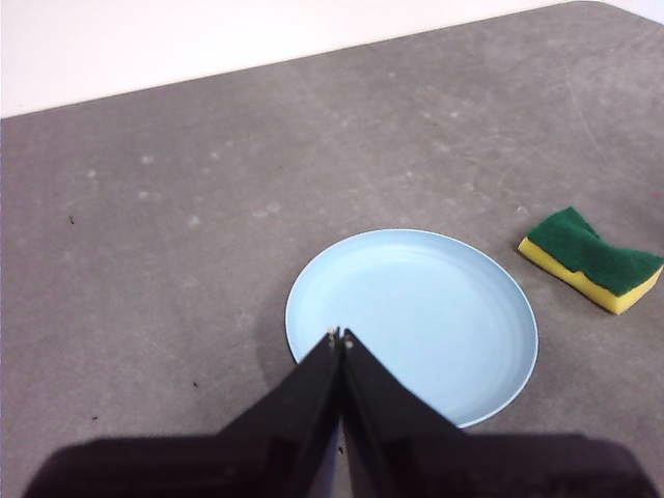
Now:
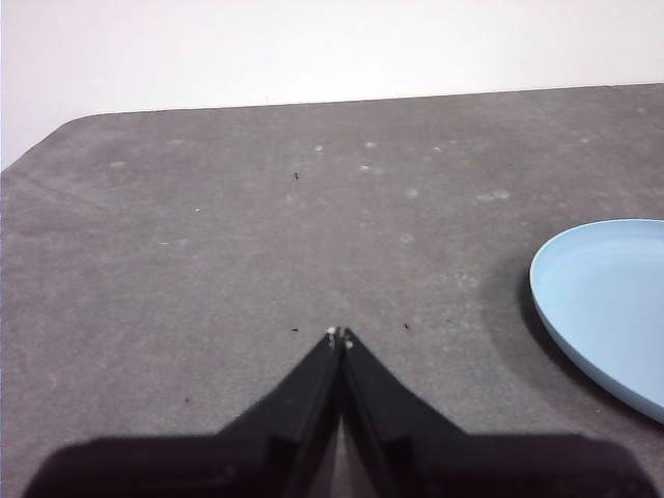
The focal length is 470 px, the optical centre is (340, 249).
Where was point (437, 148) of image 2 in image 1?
[214, 155]
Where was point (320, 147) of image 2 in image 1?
[93, 172]
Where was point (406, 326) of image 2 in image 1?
[194, 384]
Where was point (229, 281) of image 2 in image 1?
[21, 380]
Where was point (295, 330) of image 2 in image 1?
[95, 418]
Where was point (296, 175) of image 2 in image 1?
[71, 219]
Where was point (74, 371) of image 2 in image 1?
out of view
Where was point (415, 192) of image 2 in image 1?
[196, 219]
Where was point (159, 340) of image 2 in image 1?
out of view
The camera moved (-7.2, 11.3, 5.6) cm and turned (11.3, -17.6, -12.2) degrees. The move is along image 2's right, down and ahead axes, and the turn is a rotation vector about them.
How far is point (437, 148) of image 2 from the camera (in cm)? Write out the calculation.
Same point in image 1: (214, 155)
Lens distortion: small
Without the rotation = (214, 155) rotated by (-11.3, 17.6, 12.2) degrees = (374, 242)
Parallax in y = 242 - 148 = 94 px
Pixels from centre = 242 - 249 = -7 px
Depth = (focal length * move down - pixels from centre * move ahead) / parallax = (470 * 11.3 - (-7) * 5.6) / 94 = (5311 - (-39.2)) / 94 = 5350.2 / 94 = 56.9 cm
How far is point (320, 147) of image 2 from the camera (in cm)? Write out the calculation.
Same point in image 1: (93, 172)
Lens distortion: small
Without the rotation = (93, 172) rotated by (-11.3, 17.6, 12.2) degrees = (268, 238)
Parallax in y = 238 - 147 = 91 px
Pixels from centre = 238 - 249 = -11 px
Depth = (focal length * move down - pixels from centre * move ahead) / parallax = (470 * 11.3 - (-11) * 5.6) / 91 = (5311 - (-61.6)) / 91 = 5372.6 / 91 = 59.0 cm
